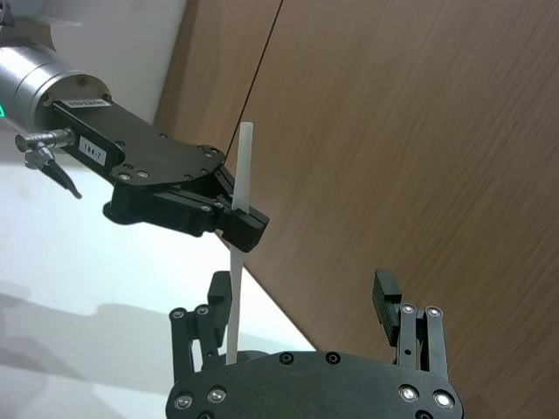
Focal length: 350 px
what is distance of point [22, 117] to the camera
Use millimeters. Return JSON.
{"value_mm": 240}

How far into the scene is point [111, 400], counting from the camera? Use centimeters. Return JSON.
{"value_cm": 33.5}

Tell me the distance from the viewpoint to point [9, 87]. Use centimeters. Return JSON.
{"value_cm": 23.7}

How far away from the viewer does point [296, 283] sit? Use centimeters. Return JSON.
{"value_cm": 55.8}

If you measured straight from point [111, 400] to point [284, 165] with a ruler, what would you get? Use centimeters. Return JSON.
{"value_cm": 40.4}

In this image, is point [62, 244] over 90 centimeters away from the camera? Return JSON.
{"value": false}

